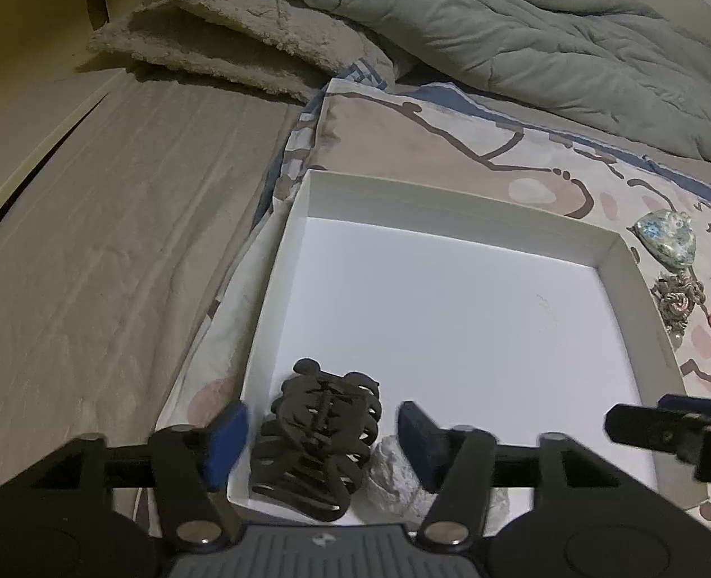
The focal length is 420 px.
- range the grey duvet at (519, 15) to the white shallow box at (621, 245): 23.1 inches
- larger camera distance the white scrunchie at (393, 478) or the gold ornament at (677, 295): The gold ornament
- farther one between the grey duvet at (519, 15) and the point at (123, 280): The grey duvet at (519, 15)
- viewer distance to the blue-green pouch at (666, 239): 15.6 inches
